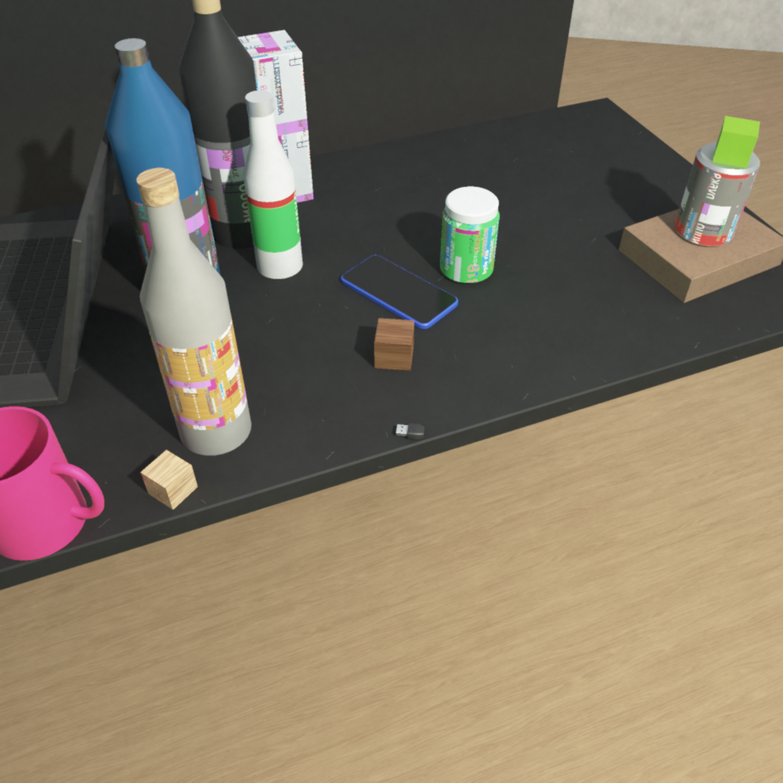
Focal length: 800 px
Determine whether the spot at pixel [752, 64] is positioned at a distance of less than 800 cm from the camera. Write 1 for yes and 0 for no.
1
How long would a straight line from the spot at pixel [224, 61] to the bottle at [219, 118] be (centimetres)?
6.5
Taking depth into account, what's the distance between the phone at [399, 291] and the jar at [469, 235] (centimetres)?
11.1
Range to the box at [698, 262] (centimetres)?
99.4
Checking: how far is the spot at pixel [110, 636] from the box at [698, 262] (centimetres)?
130.2
Tell me the distance between the camera and the jar at [469, 235]. In centimetres, please.
96.4
